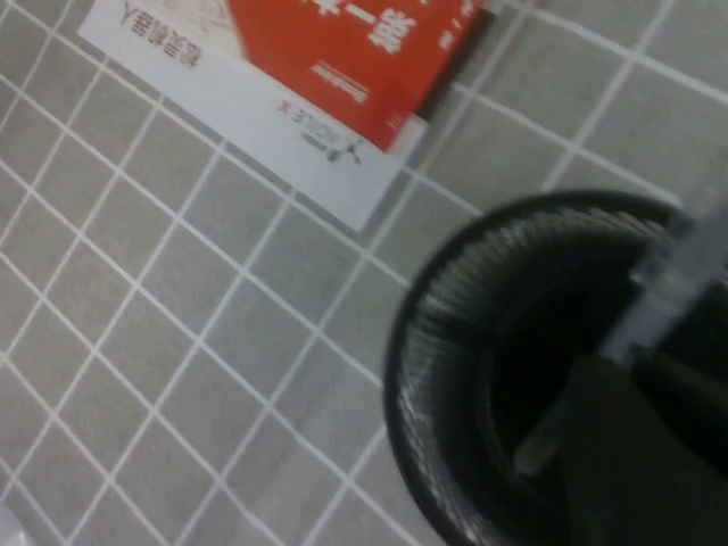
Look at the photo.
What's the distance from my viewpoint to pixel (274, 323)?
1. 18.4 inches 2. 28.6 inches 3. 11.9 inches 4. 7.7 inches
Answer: 3
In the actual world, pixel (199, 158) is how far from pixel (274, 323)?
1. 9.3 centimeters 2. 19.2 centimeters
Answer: 1
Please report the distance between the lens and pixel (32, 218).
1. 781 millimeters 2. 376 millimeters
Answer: 2
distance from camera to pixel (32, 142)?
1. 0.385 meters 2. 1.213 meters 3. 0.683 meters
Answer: 1
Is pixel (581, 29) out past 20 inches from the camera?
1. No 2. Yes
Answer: 1
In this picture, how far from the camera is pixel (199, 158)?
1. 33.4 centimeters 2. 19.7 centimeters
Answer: 1
